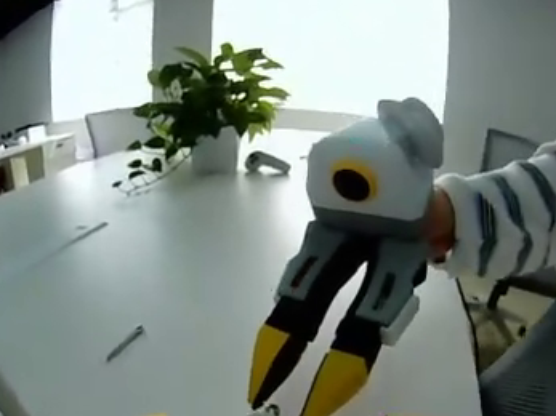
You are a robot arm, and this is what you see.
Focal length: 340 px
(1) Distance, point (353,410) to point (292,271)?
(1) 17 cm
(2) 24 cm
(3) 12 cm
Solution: 3
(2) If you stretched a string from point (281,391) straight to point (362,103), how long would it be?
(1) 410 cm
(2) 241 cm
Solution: 2
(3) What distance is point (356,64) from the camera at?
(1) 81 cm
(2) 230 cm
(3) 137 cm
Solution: 2
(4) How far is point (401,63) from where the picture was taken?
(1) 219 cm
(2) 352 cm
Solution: 1
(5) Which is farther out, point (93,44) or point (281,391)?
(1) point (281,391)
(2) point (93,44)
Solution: 2
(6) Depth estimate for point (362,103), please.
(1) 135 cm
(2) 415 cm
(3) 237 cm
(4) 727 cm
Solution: 3
